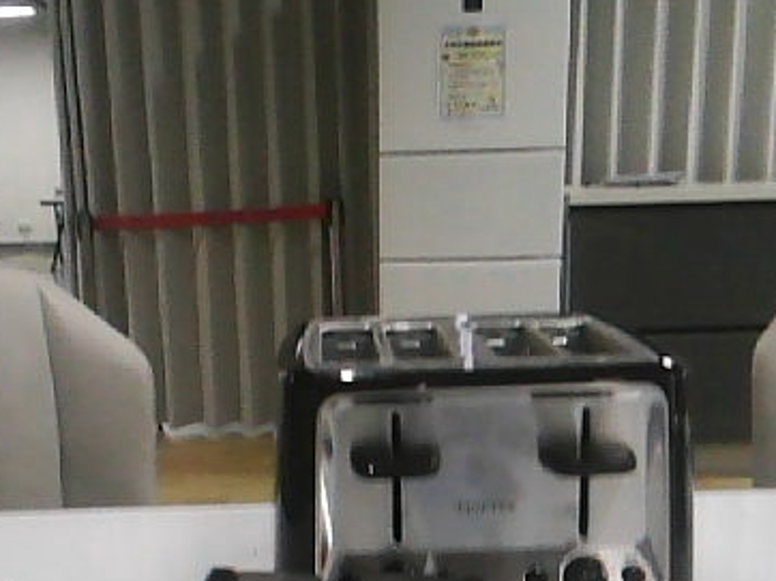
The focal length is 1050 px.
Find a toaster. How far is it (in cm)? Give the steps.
Location: (504, 453)
Edges: (279, 472), (689, 472)
Size in the image = 689 - 279 = 410 px
Real size ≈ 25.1 cm
Distance from the camera = focal length × real size / size in the image = 1050 × 25.1 / 410 = 64.3 cm
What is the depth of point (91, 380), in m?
1.678
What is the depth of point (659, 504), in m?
0.648
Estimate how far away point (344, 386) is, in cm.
62.8
